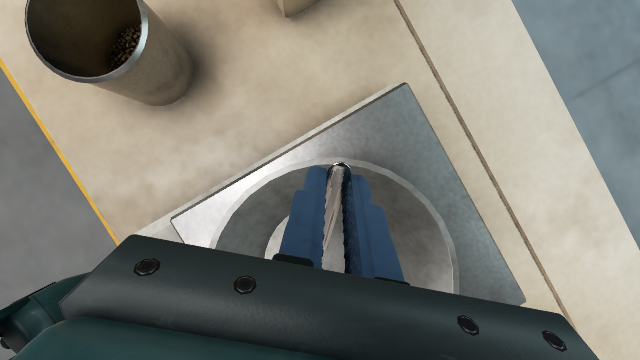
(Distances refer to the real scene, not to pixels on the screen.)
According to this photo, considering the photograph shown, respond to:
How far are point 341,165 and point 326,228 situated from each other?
0.044 meters

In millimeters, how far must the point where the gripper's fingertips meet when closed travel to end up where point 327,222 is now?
24

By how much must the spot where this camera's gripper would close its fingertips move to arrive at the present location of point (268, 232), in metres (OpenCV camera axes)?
(-0.057, 0.046, 0.098)

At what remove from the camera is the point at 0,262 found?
4.051 ft

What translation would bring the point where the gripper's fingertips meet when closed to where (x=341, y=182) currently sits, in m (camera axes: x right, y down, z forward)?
(0.003, -0.002, -0.007)

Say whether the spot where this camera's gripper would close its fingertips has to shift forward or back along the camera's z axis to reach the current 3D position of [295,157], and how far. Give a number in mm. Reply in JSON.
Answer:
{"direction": "forward", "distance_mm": 105}

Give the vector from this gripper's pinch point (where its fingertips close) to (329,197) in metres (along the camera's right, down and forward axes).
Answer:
(-0.003, 0.007, -0.001)

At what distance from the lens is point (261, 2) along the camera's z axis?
0.344m

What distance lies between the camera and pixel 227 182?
0.939 ft

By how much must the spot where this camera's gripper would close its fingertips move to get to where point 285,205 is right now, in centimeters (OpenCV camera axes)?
(-4.0, 2.0, 9.0)

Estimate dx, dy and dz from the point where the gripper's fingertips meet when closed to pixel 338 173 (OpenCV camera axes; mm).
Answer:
(1, -7, -10)

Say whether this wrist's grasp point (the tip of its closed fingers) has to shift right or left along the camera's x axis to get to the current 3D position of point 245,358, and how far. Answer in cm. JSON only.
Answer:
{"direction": "left", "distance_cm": 2.1}

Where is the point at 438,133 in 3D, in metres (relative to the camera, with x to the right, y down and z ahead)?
(0.161, -0.063, 0.360)

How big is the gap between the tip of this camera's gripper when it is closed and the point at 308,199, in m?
0.041

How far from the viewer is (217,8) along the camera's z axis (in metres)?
0.342

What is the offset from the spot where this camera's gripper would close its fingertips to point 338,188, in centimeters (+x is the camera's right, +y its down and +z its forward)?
(0.2, 0.1, -0.4)

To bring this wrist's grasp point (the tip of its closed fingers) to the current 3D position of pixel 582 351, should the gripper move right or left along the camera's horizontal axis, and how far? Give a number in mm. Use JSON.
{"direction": "right", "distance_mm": 51}

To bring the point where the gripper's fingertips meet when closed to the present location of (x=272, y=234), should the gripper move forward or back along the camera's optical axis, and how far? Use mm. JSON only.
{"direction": "forward", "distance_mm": 104}
